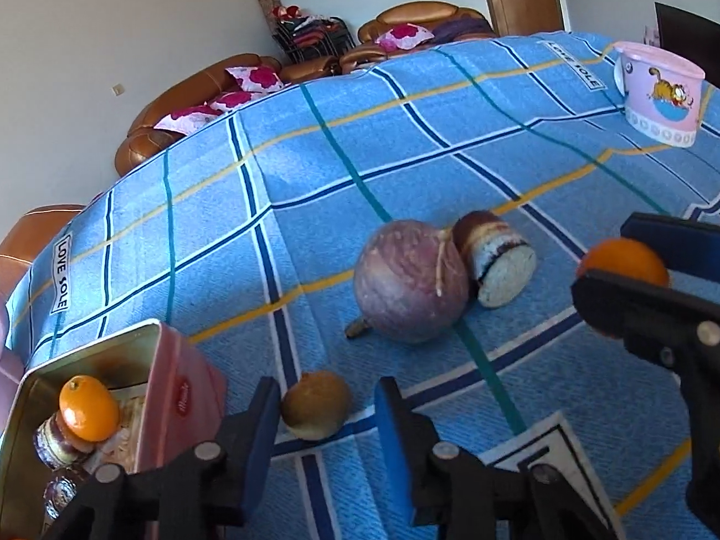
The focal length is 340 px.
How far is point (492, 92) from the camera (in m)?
0.245
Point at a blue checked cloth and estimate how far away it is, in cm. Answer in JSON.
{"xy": [236, 236], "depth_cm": 23.2}
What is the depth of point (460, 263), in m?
0.116
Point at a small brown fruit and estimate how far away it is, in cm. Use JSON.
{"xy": [315, 406], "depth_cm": 11.5}
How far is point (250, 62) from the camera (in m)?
2.573
